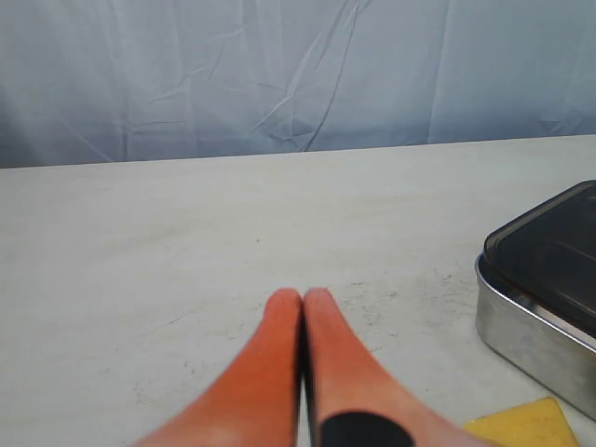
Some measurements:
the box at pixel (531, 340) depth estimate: 12in.
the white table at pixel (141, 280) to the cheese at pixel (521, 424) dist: 13in.
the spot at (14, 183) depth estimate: 24in.
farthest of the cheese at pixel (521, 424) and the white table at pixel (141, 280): The white table.
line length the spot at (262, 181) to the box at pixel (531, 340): 15in.
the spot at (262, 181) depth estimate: 24in.
